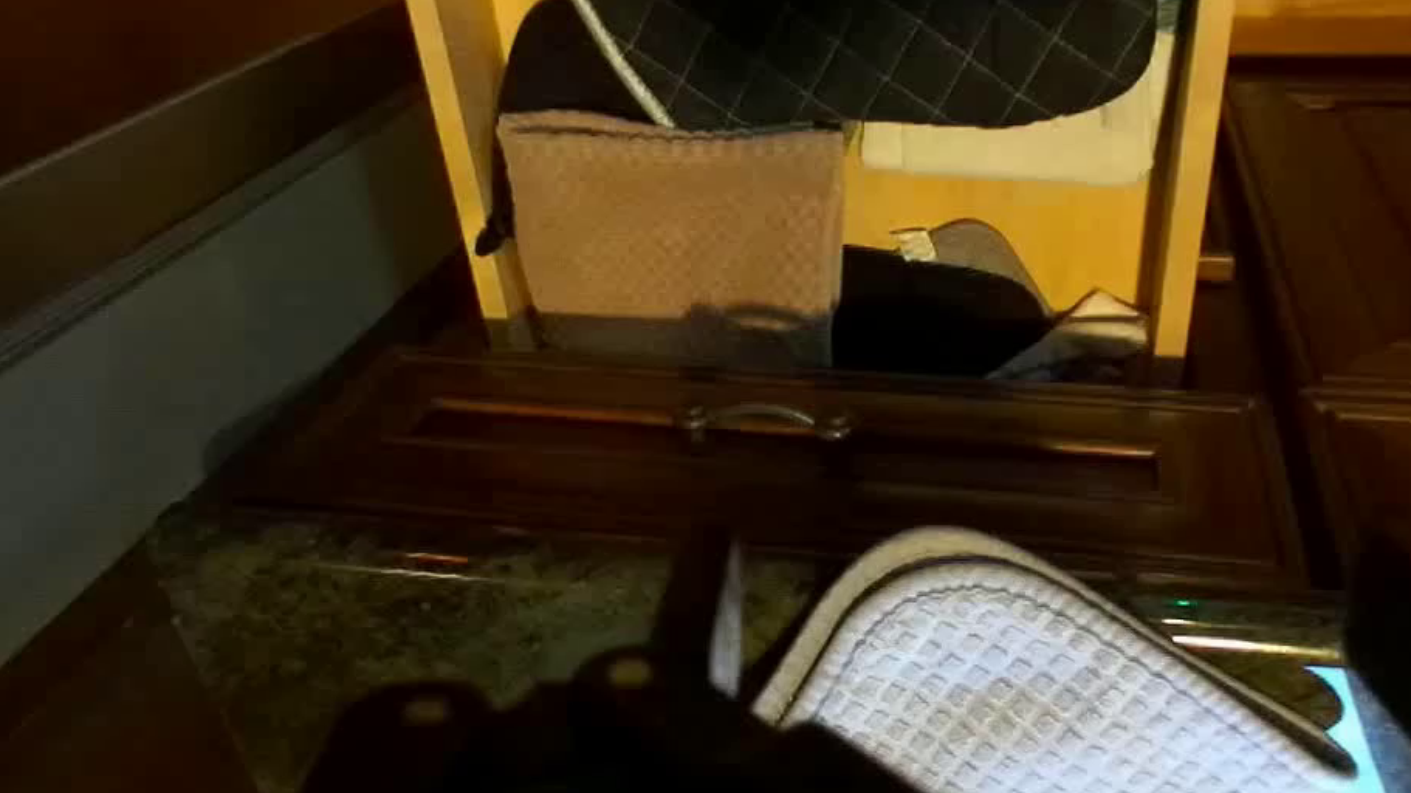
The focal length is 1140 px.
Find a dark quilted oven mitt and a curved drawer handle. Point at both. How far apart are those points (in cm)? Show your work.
Dark quilted oven mitt: at (790, 2), depth ~ 61.9 cm
Curved drawer handle: at (832, 428), depth ~ 59.0 cm
Gap across the image ~ 23.4 cm
Depth gap = 61.9 - 59.0 = 2.9 cm
Total distance = sqrt(gap across the image**2 + depth gap**2) = sqrt(23.4**2 + 2.9**2) = 23.6 cm
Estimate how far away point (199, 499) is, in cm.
57.1
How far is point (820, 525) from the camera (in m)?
0.529
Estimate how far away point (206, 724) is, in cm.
62.3
